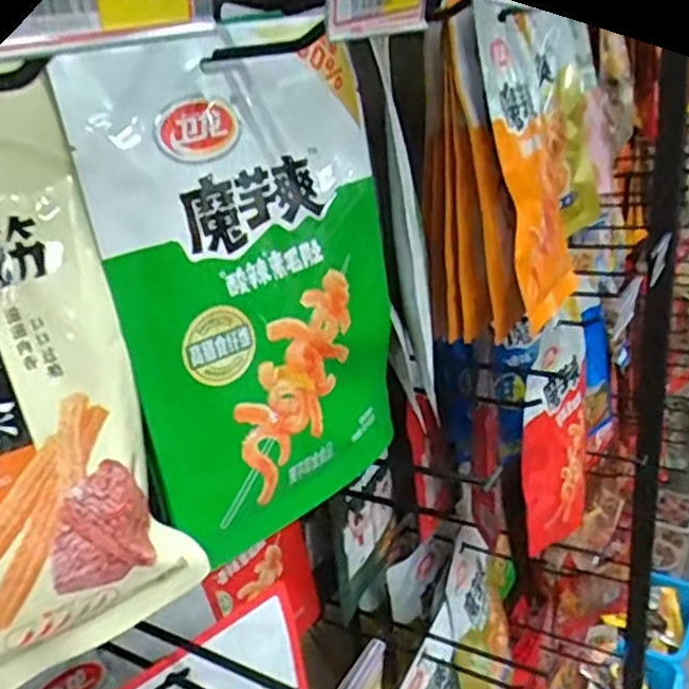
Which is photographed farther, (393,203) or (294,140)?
(393,203)

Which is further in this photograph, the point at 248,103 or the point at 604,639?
the point at 604,639

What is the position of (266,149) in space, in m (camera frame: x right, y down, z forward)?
(-0.039, -0.097, 0.367)

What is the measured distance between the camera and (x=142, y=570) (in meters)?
0.334

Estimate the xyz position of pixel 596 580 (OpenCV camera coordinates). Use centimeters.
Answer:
(47.6, 44.6, 138.6)

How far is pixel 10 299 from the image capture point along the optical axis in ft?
0.975

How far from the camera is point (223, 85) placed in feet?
1.142

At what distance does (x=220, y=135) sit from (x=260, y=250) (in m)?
0.057

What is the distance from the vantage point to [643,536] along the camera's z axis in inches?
46.60

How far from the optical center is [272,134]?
1.213ft

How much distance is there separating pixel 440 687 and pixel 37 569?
638 mm

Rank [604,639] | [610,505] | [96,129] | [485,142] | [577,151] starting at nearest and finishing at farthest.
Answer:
[96,129] < [485,142] < [577,151] < [610,505] < [604,639]

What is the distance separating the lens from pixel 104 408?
315 mm

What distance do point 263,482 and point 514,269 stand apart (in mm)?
277

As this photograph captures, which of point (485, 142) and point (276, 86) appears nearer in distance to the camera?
point (276, 86)

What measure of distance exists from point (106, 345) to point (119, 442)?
0.043 metres

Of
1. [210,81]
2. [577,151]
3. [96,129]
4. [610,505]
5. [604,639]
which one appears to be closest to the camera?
[96,129]

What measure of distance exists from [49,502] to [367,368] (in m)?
0.200

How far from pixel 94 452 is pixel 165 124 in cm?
14.6

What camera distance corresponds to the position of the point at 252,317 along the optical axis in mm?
364

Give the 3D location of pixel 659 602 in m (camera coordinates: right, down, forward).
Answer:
(0.672, 0.551, 1.564)

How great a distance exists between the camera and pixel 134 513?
1.086 feet

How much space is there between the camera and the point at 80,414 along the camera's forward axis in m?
0.310
